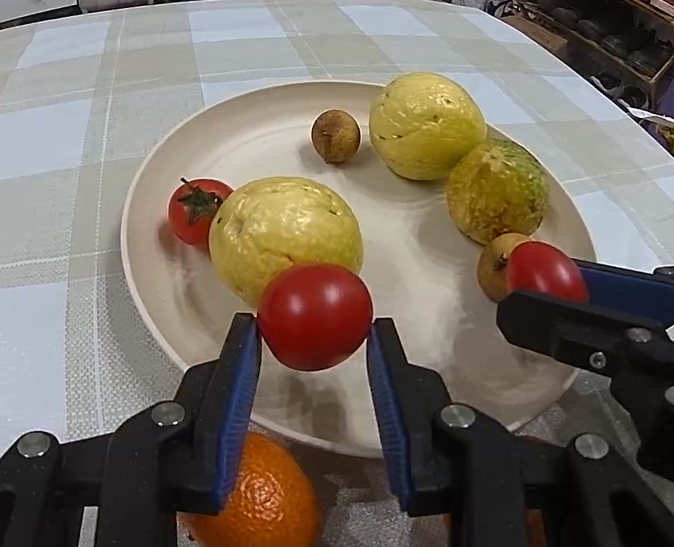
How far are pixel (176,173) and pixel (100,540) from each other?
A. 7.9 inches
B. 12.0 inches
A. 7.9 inches
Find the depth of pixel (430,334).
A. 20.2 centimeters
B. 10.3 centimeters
A. 20.2 centimeters
